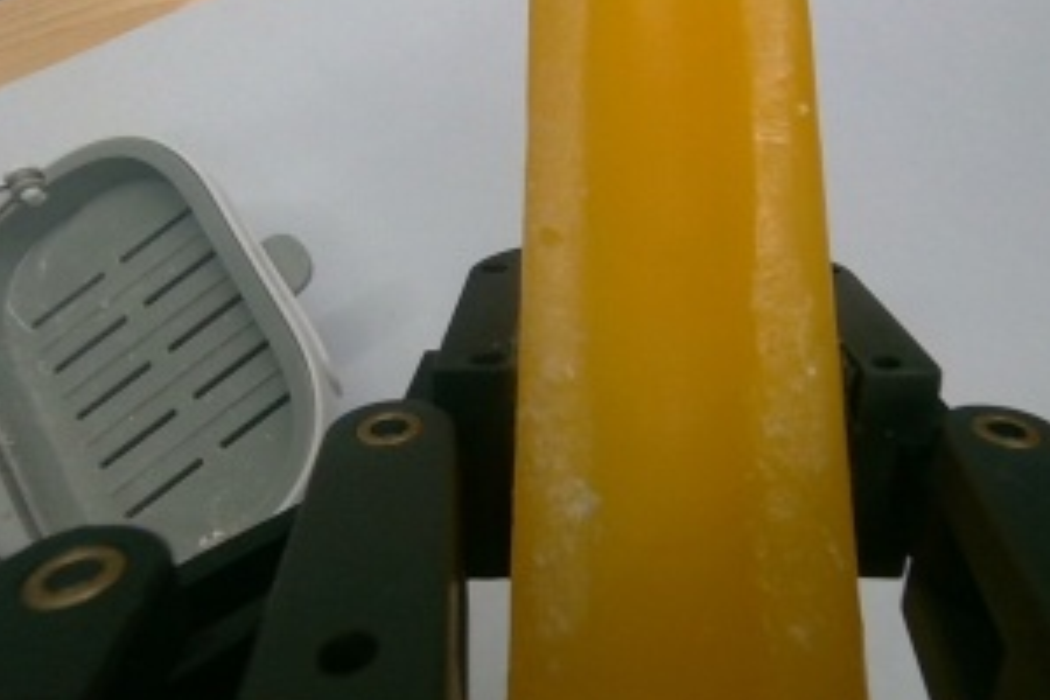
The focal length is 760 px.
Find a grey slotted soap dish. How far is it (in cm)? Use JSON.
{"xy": [138, 390], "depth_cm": 20.7}
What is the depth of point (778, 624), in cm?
6.9
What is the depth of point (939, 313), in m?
0.27
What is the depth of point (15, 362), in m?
0.21
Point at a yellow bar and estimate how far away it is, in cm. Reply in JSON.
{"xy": [684, 561], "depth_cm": 7.0}
